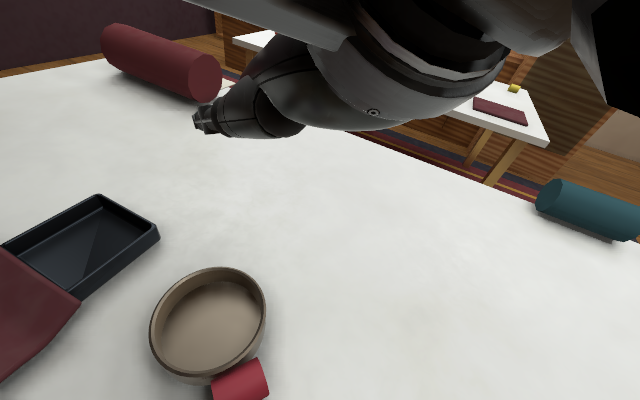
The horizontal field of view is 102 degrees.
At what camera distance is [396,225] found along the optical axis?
72.8 cm

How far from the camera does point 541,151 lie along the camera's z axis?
2.379 metres

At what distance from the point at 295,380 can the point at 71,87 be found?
126.5 cm

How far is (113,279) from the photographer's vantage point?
500 millimetres

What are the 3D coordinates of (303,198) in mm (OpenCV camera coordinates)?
(-47, -4, 746)

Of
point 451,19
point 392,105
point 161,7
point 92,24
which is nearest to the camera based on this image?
point 392,105

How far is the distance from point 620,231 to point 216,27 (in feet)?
16.188

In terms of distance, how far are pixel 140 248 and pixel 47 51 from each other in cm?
355.1

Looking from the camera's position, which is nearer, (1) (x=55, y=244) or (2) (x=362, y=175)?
(1) (x=55, y=244)

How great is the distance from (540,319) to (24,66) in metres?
4.177

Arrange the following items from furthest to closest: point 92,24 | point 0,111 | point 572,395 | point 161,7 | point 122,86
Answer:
point 161,7 > point 92,24 > point 122,86 > point 0,111 > point 572,395

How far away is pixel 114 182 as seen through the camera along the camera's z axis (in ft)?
2.218

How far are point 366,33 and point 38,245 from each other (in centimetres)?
73.6

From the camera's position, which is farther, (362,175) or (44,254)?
(362,175)

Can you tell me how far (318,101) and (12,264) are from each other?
62.8 centimetres

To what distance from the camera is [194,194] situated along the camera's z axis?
690 mm

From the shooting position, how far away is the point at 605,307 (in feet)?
2.098

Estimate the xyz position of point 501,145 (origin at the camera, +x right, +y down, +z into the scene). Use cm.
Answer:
(172.4, -51.8, 249.0)

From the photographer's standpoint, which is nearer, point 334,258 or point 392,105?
point 392,105

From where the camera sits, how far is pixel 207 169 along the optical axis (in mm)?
770

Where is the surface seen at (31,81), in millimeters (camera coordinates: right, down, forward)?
(-1060, -436, 964)

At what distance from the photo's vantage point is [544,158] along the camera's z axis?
2.400 meters

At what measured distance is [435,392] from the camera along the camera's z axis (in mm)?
450
